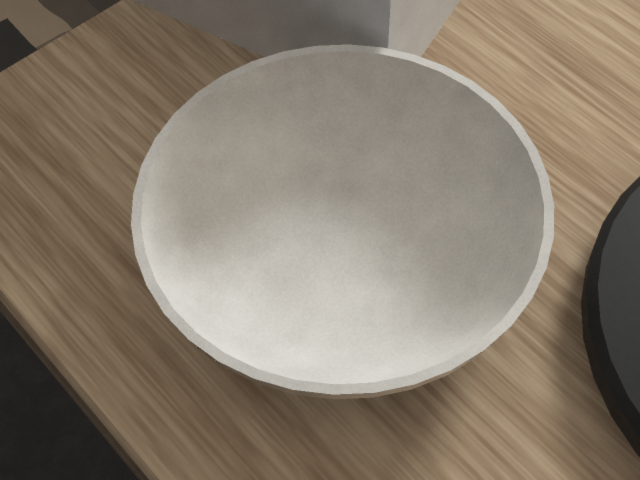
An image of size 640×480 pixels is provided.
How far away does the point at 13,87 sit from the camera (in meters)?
0.38

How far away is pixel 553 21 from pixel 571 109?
0.143 feet

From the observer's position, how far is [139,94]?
1.235ft

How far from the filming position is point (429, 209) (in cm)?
34.2

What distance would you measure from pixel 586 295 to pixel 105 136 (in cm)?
17.6

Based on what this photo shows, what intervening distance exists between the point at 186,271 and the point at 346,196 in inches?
2.46

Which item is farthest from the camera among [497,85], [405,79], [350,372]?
[497,85]

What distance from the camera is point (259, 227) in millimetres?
339

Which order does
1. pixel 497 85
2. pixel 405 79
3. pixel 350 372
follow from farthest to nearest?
pixel 497 85 → pixel 405 79 → pixel 350 372

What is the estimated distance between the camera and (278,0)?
35.5 cm

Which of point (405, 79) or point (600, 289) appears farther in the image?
point (405, 79)

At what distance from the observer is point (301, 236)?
0.34 m

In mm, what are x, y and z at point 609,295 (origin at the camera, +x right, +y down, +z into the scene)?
(88, 17, 311)

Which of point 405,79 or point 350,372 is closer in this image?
point 350,372

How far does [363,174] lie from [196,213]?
6.0 centimetres

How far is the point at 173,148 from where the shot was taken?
0.33 meters

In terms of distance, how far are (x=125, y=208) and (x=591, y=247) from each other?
15.7 cm

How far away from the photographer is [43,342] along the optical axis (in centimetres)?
32.2

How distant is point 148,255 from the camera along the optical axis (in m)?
0.30

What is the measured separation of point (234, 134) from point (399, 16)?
0.07 metres

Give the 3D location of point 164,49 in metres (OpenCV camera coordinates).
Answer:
(-0.059, -0.072, 0.388)

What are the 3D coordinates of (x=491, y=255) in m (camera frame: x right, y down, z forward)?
(0.054, 0.005, 0.322)
